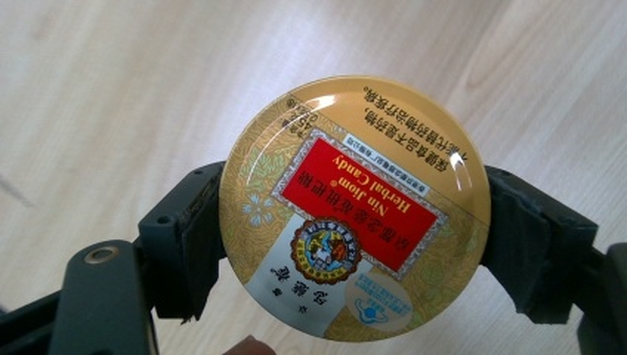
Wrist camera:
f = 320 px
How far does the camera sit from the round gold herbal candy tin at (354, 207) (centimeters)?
7.6 cm

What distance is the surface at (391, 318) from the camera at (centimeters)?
7.9 cm

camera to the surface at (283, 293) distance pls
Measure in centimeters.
8.0 cm

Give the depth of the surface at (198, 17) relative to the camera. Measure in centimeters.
17.2 cm

